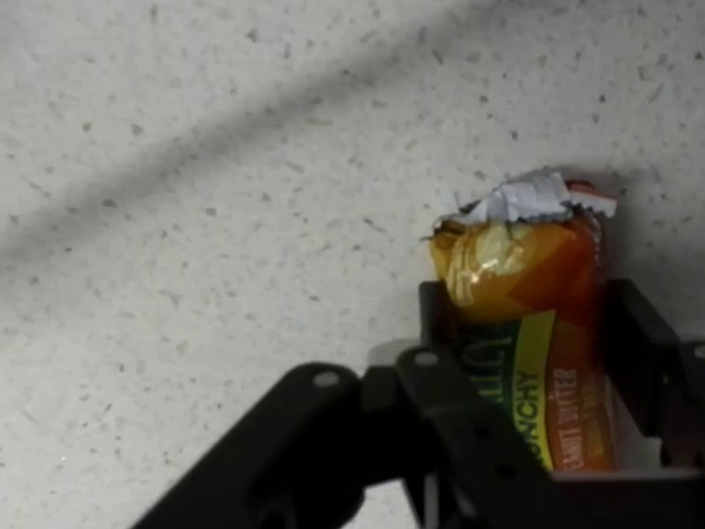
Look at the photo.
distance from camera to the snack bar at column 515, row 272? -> ~15.2 centimetres.
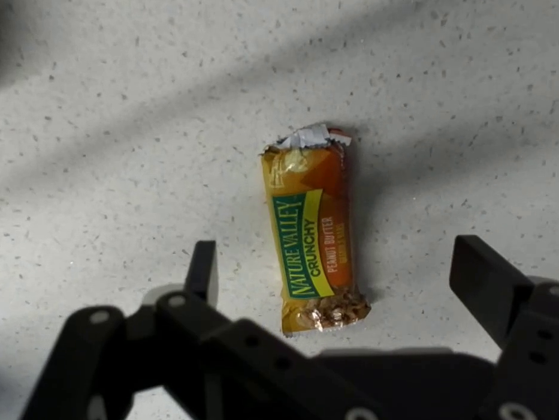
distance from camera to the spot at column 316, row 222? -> ~22.1 centimetres.
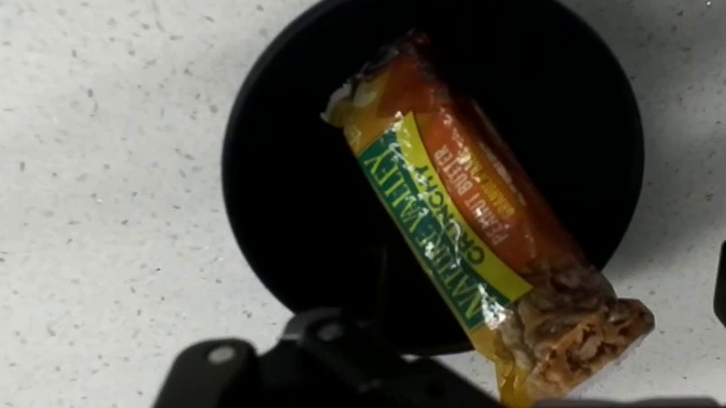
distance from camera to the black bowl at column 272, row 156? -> ~18.5 centimetres.
